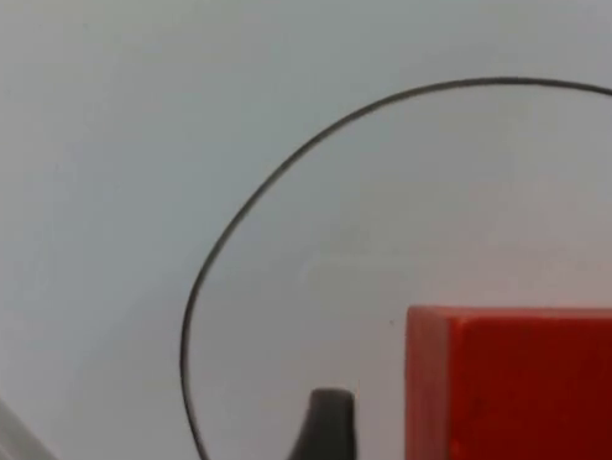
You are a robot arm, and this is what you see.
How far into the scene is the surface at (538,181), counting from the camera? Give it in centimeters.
Roughly 15.7 centimeters.

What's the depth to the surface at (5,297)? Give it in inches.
Roughly 6.1 inches from the viewpoint.

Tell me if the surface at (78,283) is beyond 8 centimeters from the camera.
yes

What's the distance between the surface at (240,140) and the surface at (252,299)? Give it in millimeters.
About 34 millimeters apart.

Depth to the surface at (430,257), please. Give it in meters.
The depth is 0.155 meters.

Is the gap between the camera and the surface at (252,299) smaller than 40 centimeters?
yes

